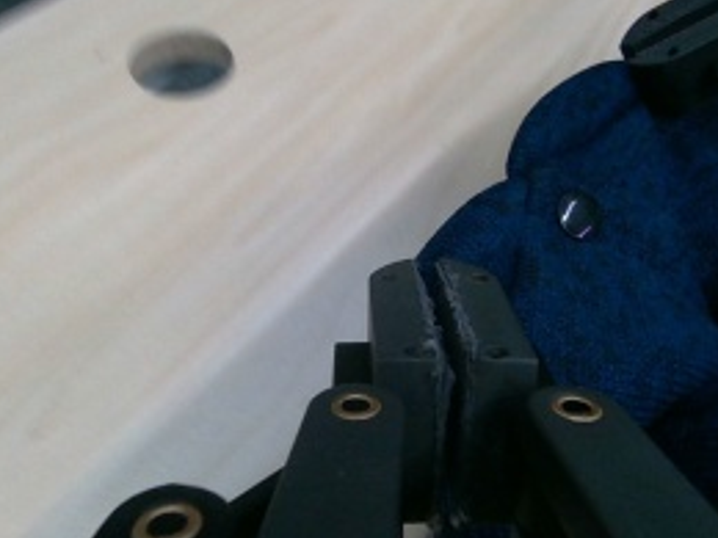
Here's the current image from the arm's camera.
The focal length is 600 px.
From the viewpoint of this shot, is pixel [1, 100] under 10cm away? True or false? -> False.
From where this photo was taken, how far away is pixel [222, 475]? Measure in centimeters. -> 19.5cm.
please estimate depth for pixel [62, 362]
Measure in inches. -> 8.3in.
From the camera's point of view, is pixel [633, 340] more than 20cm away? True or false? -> False.
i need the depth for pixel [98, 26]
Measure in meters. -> 0.309m.
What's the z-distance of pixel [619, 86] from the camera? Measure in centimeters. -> 16.6cm.
